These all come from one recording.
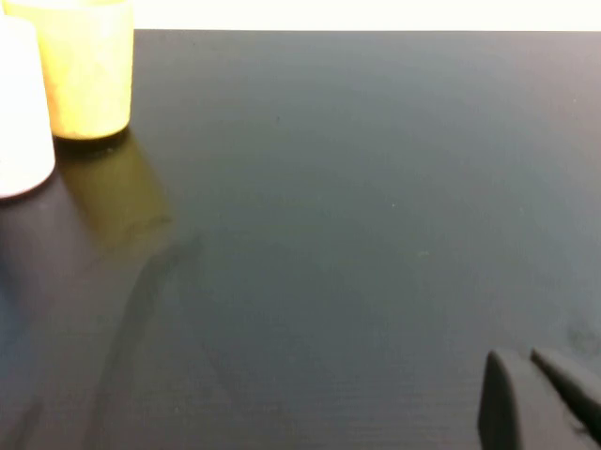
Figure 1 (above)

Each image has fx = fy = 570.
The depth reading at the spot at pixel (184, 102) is 38.4 centimeters.
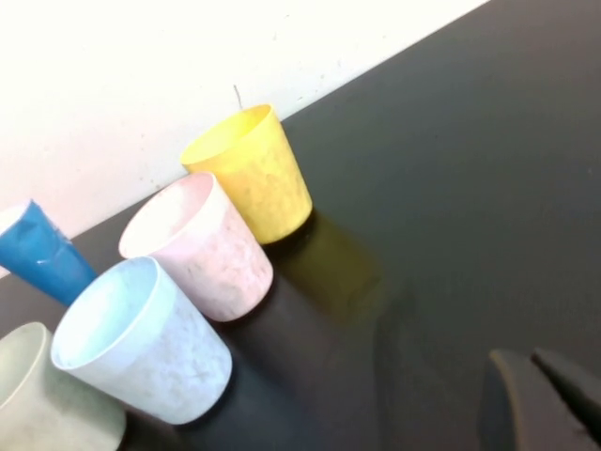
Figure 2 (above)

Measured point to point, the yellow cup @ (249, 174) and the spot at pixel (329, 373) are 13.7 centimeters apart.
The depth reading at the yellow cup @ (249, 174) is 35.9 centimeters.
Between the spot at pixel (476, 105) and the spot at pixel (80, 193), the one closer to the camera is the spot at pixel (476, 105).
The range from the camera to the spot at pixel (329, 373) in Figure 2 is 28.7 centimeters.
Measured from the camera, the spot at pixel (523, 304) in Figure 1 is 25.1 centimeters away.
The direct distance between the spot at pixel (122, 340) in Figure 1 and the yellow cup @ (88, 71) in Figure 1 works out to 15.4 centimeters.
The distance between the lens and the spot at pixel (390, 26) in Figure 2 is 52.8 centimeters.
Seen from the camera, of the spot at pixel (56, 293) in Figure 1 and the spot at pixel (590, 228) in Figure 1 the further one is the spot at pixel (590, 228) in Figure 1.
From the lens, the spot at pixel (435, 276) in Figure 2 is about 29.2 centimeters away.
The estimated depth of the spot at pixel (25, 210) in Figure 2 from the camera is 39.6 centimeters.
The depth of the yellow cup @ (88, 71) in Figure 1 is 30.3 centimeters.
